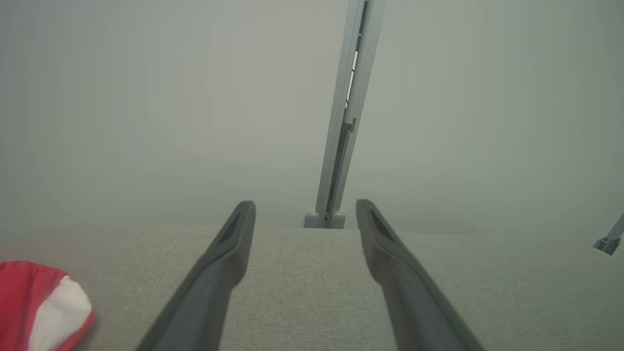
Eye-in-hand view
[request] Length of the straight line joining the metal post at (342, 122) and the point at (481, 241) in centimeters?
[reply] Around 37.4 cm
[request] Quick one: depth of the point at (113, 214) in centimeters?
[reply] Around 64.9 cm
